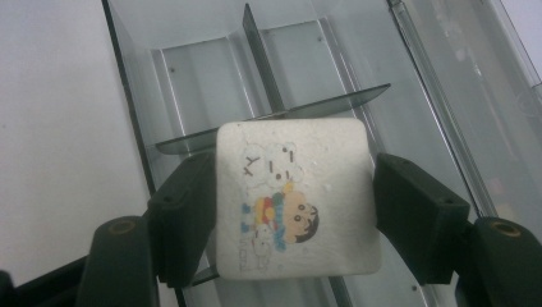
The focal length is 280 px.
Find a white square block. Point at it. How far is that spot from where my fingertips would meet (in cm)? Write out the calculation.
Where the fingertips would meet: pixel (292, 169), depth ~ 11.2 cm
White square block: pixel (295, 215), depth ~ 8.8 cm
Ahead = object depth - fingertip depth = 8.8 - 11.2 = -2.4 cm
Right of the fingertips ~ -0.1 cm
Down from the fingertips ~ 1.3 cm
Straight-line distance = sqrt(ahead**2 + right**2 + down**2) = sqrt((-2.4)**2 + (-0.1)**2 + 1.3**2) = 2.7 cm
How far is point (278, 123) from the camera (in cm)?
9.4
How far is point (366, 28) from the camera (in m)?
0.15
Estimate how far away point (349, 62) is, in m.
0.17
